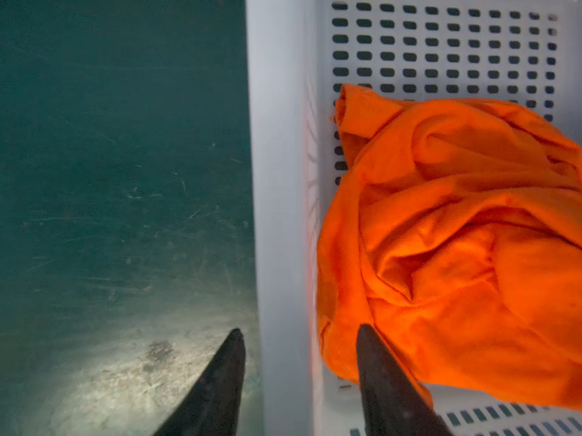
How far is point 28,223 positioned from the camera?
0.489 ft

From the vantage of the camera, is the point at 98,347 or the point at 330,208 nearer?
the point at 330,208

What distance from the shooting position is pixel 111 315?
16.2 centimetres

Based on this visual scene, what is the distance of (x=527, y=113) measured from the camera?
0.14 m

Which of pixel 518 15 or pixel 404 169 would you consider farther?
pixel 518 15

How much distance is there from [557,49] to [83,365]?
387 millimetres

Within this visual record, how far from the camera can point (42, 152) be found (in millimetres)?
145

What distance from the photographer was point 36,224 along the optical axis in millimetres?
150

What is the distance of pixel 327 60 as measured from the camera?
154 mm

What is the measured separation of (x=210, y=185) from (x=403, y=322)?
13.9cm

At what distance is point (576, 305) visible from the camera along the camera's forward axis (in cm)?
11.5

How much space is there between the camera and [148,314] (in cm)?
16.5

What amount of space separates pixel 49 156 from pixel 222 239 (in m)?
0.11

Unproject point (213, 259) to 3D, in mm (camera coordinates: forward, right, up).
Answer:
(165, -51, -25)

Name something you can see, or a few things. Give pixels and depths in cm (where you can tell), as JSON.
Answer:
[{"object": "white basket", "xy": [277, 151]}, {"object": "orange t-shirt", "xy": [455, 245], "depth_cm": 12.9}]

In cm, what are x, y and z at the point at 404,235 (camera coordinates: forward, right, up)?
(13.2, 6.2, -0.9)

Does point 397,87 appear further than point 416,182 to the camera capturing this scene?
Yes

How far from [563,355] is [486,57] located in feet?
0.58
